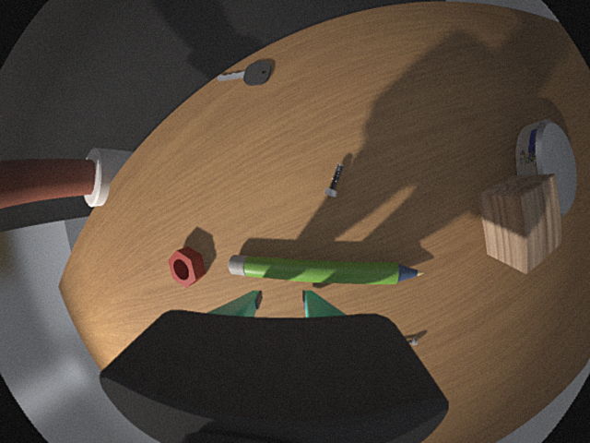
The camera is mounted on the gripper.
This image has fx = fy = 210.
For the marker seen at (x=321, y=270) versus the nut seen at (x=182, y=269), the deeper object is the nut.
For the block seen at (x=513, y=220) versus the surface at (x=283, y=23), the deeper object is the surface at (x=283, y=23).
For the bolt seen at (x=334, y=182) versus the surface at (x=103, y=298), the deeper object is the surface at (x=103, y=298).
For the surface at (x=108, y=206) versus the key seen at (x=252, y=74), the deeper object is the surface at (x=108, y=206).
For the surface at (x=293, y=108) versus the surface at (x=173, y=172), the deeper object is the surface at (x=173, y=172).
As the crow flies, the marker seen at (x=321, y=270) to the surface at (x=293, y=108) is 4.8 in.
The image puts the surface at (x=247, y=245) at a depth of 6.5 in.
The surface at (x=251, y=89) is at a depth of 5.8 in.
